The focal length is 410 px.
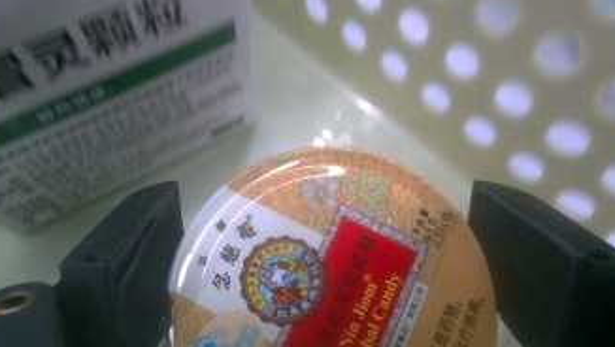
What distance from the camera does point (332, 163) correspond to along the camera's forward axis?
79 millimetres

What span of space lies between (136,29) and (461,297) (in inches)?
3.06

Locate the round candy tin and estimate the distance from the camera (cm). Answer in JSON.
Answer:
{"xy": [329, 283], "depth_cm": 7.6}

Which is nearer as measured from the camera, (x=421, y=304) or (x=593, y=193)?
(x=421, y=304)

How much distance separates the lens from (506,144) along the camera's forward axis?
0.359ft

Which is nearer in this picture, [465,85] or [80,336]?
[80,336]

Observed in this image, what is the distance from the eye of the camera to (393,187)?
0.260ft

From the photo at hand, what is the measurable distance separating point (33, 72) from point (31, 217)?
5.4cm

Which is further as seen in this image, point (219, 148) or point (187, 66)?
point (219, 148)

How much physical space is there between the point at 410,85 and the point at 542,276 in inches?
2.47

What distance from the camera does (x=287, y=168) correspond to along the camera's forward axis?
7.8cm

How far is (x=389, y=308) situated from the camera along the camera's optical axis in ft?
0.250

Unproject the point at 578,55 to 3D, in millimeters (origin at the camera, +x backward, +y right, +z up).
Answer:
(-83, 53, 23)

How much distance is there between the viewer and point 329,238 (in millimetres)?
76

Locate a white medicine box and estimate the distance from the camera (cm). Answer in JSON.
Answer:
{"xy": [65, 78], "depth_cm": 7.2}

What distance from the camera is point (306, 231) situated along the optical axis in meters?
0.076

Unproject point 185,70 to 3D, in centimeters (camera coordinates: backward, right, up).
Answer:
(-8.9, -2.7, 2.3)

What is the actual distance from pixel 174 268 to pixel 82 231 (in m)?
0.054

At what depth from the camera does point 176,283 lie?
75 mm
